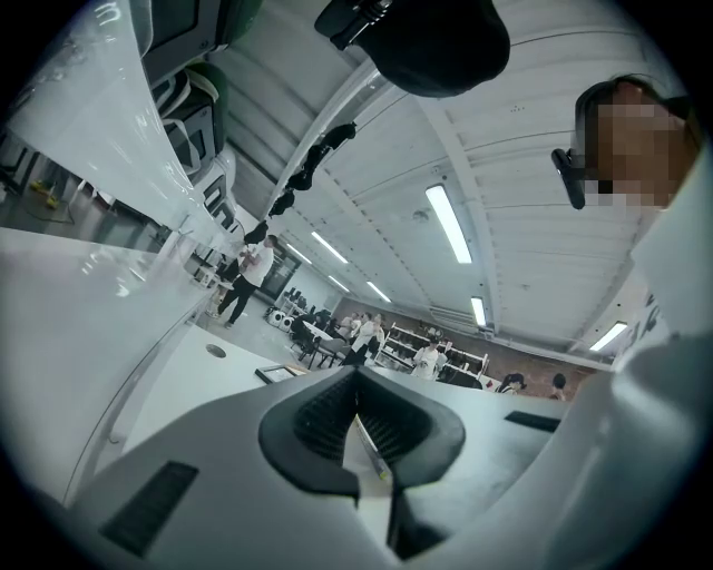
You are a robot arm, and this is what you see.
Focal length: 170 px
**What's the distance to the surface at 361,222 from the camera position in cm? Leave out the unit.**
300

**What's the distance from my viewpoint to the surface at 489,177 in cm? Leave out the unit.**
126

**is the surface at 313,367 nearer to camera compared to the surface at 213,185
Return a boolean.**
false

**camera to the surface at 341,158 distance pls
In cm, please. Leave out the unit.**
204

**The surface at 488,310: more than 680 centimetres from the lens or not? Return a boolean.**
false

